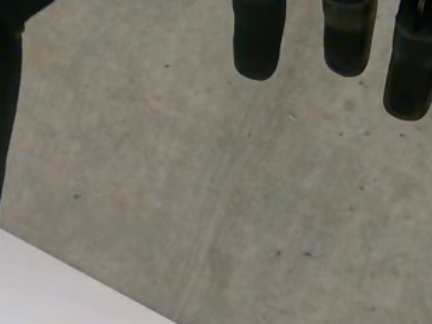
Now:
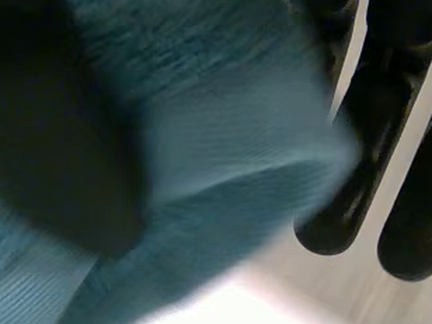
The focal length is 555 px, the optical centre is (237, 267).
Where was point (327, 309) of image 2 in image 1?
[148, 307]
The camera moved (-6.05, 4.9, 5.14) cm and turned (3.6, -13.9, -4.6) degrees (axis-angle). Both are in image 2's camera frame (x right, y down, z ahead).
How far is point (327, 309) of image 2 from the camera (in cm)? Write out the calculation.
Match in image 1: (148, 307)
Lens distortion: small
Without the rotation = (148, 307) rotated by (-3.6, 13.9, 4.6) degrees = (279, 340)
Disparity in x = 279 − 327 = -48 px
Pixels from centre = 279 − 237 = 42 px
Depth = (focal length × move right − pixels from centre × move ahead) / disparity = (555 × (-6.05) − 42 × 5.14) / (-48) = (-3357.75 − 215.88) / (-48) = -3573.63 / (-48) = 74.5 cm
